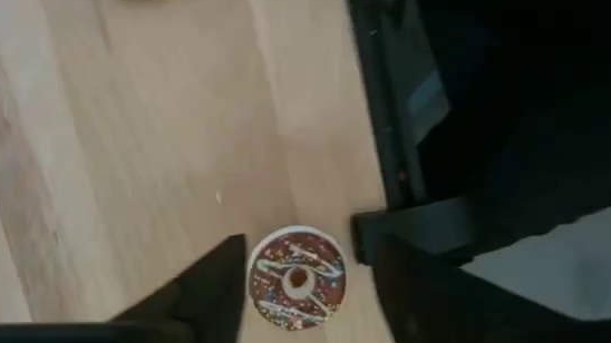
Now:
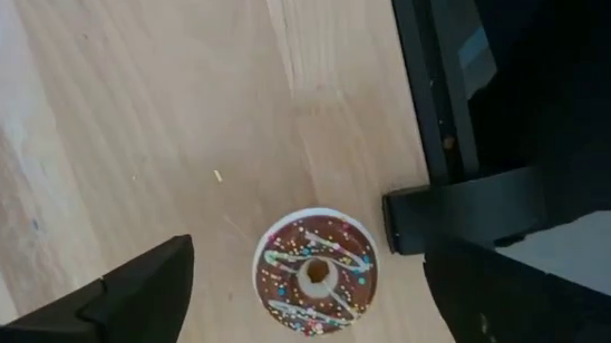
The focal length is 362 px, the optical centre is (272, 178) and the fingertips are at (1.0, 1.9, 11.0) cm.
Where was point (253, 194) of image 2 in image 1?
[247, 212]
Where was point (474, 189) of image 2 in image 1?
[420, 213]
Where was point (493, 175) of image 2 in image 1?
[434, 202]
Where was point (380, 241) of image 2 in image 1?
[349, 253]
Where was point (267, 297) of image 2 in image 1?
[257, 298]
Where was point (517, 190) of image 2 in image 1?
[454, 215]
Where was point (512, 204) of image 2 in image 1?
[449, 225]
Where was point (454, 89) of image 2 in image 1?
[405, 135]
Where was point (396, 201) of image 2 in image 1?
[361, 221]
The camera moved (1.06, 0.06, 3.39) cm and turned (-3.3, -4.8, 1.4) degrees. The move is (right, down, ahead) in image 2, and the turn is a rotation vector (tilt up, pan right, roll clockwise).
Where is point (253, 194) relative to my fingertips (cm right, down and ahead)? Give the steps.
Match in image 1: (247, 212)
Lens distortion: small
Without the rotation = (247, 212) rotated by (3.3, 4.8, -1.4) degrees = (278, 191)
Parallax in x = 278 - 253 = 25 px
Pixels from centre = 278 - 272 = 6 px
Depth = (focal length · move right - pixels from centre · move ahead) / parallax = (362 · 1.06 - 6 · 3.39) / 25 = (383.72 - 20.34) / 25 = 363.38 / 25 = 14.5 cm
Right of the camera = (x - centre x) · depth / focal length = (253 - 272) · 14.5 / 362 = -0.8 cm
Down from the camera = (y - centre y) · depth / focal length = (194 - 178) · 14.5 / 362 = 0.6 cm
From the fingertips = (right, down, depth) - fingertips = (-0.8, 0.6, 14.5) - (1.0, 1.9, 11.0) = (-1.8, -1.3, 3.5) cm
Between the fingers? no
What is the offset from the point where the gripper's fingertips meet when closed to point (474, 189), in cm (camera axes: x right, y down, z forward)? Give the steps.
Match in image 1: (420, 213)
Lens distortion: small
Without the rotation = (420, 213) rotated by (3.3, 4.8, -1.4) degrees = (457, 189)
Parallax in x = 457 - 474 = -17 px
Pixels from centre = 457 - 272 = 185 px
Depth = (focal length · move right - pixels from centre · move ahead) / parallax = (362 · 1.06 - 185 · 3.39) / (-17) = (383.72 - 627.15) / (-17) = -243.43 / (-17) = 14.3 cm
Right of the camera = (x - centre x) · depth / focal length = (474 - 272) · 14.3 / 362 = 8.0 cm
Down from the camera = (y - centre y) · depth / focal length = (189 - 178) · 14.3 / 362 = 0.4 cm
From the fingertips = (right, down, depth) - fingertips = (8.0, 0.4, 14.3) - (1.0, 1.9, 11.0) = (7.0, -1.5, 3.3) cm
Between the fingers? no
